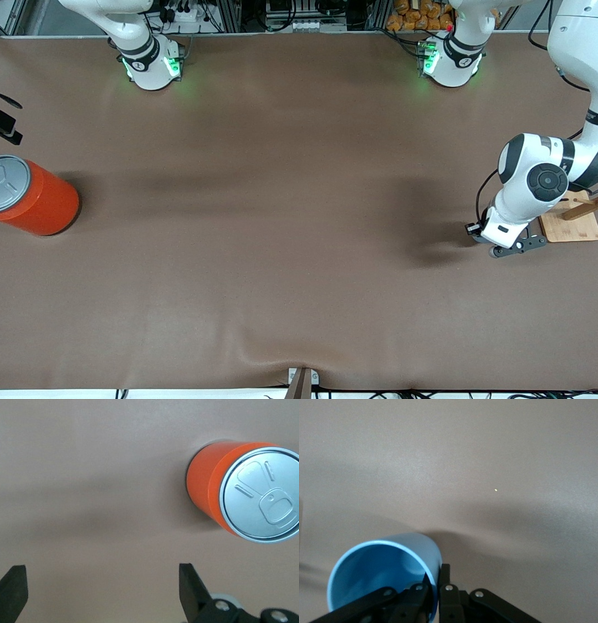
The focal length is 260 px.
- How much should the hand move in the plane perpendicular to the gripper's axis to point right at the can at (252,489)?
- 23.4 centimeters to the right and 0.2 centimeters up, roughly.
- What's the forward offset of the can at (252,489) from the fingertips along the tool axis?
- About 26.5 centimeters along the axis.
